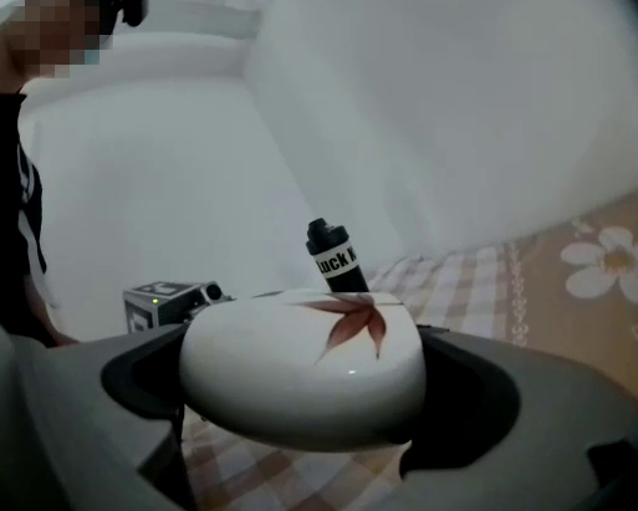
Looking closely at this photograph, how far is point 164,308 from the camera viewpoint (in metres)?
0.123

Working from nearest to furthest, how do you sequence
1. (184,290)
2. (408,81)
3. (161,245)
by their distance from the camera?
1. (184,290)
2. (408,81)
3. (161,245)

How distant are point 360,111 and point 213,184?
0.516 meters

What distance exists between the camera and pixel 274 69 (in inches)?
20.56

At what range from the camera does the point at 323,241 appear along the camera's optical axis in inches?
13.56

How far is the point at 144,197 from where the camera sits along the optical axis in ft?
1.373

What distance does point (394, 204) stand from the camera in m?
0.495

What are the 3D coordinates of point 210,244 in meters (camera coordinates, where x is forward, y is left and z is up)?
(0.522, 0.334, 0.030)

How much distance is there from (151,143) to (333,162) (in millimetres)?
651

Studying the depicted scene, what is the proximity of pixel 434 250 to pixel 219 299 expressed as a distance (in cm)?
50.2

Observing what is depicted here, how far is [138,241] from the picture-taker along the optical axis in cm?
40.1

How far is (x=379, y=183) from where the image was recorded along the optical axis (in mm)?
498

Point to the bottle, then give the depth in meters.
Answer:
(331, 257), 0.347 meters

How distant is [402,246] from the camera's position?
53.2 cm

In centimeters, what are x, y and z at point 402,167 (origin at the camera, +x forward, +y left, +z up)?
(43.3, -21.7, 21.9)

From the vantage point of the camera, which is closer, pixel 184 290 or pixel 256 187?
pixel 184 290

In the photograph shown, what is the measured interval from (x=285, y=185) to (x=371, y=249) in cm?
40.5
